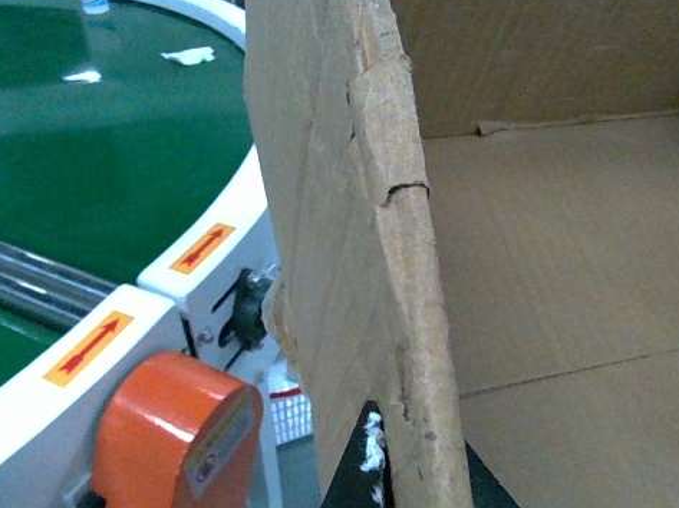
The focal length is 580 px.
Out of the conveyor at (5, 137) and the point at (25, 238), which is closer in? the point at (25, 238)
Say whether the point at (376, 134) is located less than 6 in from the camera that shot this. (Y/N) Y
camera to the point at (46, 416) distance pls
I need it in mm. 409 mm
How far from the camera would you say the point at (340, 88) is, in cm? 10.4 cm
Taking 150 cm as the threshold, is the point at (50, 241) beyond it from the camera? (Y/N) N
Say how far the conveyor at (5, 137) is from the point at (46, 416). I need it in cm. 62.4 cm
